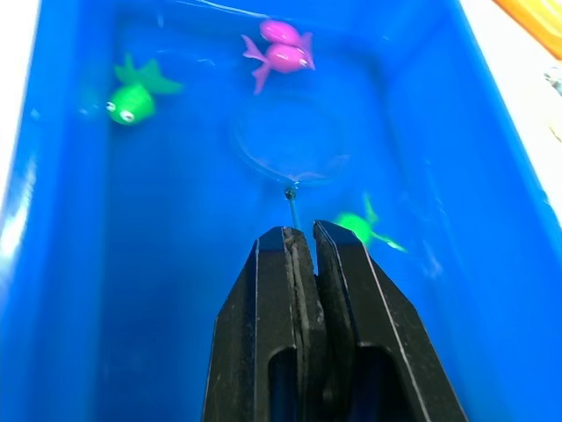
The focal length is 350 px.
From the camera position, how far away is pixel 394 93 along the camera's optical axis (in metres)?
0.210

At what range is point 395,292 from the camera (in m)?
0.066

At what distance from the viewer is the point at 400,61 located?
20.5 cm

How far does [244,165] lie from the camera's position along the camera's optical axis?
16.7 centimetres

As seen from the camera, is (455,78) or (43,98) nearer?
(43,98)

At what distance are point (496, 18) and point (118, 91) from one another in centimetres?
36.5

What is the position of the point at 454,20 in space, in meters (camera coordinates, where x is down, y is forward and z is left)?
(-0.096, 0.174, -0.088)

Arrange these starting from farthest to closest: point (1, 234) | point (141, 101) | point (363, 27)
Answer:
point (363, 27) > point (141, 101) > point (1, 234)

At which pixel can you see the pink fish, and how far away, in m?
[283,54], 0.187 m

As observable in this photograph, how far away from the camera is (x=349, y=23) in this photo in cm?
20.2

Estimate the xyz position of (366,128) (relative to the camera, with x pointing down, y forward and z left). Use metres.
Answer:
(-0.048, 0.208, -0.051)

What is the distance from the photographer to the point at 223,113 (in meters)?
0.173

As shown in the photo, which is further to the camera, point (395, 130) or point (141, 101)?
point (395, 130)

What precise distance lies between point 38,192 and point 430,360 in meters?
0.092

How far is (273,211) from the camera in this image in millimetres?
163

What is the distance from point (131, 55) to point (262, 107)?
0.068 meters

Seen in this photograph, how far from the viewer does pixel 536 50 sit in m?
0.330

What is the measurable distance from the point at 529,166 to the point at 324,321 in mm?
132
